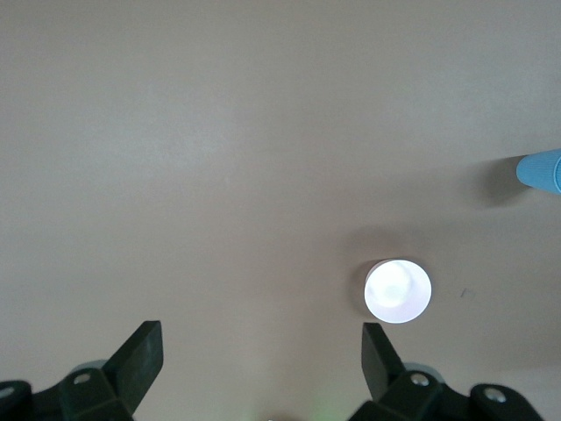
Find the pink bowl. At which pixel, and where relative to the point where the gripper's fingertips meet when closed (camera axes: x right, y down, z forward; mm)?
(398, 291), offset (227, 83, 474)

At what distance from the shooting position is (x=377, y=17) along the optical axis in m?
0.569

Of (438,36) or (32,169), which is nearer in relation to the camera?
(438,36)

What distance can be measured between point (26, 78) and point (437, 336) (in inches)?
35.40

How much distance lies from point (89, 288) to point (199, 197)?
0.938ft

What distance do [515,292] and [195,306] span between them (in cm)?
61.9

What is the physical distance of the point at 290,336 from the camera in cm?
66.9

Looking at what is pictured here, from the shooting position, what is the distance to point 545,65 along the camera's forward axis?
0.577 m

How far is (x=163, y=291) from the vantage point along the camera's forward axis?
0.658 m

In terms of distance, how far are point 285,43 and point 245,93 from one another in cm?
10.7

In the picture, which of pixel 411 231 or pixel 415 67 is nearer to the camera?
pixel 415 67

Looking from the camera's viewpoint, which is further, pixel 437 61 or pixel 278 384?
pixel 278 384

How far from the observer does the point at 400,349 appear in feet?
2.197

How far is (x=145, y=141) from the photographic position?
0.611m

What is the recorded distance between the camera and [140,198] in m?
0.628

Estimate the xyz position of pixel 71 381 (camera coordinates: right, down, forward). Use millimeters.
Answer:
(-66, 52, 105)

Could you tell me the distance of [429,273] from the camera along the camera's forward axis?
2.109ft

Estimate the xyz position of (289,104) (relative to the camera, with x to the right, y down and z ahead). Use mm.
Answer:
(11, -192, 596)
